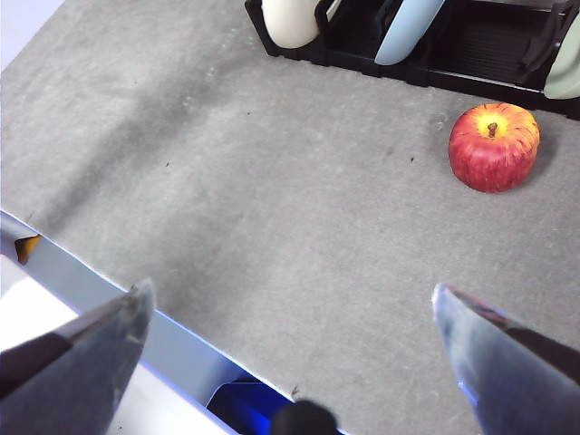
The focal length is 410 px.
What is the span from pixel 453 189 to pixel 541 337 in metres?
0.307

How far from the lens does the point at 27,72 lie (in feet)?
2.378

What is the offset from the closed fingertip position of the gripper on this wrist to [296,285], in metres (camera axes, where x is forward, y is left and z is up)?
(0.261, 0.000, -0.041)

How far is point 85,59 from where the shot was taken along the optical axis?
0.684 m

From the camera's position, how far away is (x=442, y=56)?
1.477 feet

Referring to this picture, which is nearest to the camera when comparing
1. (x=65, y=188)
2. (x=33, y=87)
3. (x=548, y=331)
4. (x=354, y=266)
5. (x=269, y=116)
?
(x=548, y=331)

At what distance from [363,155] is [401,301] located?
0.524ft

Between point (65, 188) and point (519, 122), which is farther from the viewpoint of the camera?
point (65, 188)

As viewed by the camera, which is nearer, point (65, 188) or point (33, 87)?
point (65, 188)

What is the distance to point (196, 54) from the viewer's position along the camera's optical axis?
599 millimetres

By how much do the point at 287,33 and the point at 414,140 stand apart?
0.191 metres

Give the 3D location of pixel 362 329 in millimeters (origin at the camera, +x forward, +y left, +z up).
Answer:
(358, -57, -99)

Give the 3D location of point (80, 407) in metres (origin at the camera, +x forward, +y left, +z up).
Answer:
(0.091, 0.048, -0.043)

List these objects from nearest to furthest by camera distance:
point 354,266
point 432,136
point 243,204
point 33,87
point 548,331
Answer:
point 548,331 → point 354,266 → point 432,136 → point 243,204 → point 33,87

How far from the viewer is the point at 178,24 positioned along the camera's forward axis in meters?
0.644

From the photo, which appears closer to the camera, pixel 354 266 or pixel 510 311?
pixel 510 311

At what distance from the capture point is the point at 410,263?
1.215 feet

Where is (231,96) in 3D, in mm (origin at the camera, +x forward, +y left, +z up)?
(538, 86, 157)

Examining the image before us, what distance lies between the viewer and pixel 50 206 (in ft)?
1.814

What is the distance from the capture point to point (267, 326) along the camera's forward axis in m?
0.386

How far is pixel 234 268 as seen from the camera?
1.387 feet

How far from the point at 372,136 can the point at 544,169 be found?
0.537ft

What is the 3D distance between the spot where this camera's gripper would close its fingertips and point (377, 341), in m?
0.242

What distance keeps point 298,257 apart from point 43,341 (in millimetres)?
321

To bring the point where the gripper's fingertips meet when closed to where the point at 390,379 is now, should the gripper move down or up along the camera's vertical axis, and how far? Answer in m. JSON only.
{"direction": "down", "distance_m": 0.107}

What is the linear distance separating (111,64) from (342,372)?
0.585m

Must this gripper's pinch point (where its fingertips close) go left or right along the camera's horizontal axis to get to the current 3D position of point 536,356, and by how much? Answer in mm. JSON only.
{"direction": "right", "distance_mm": 52}
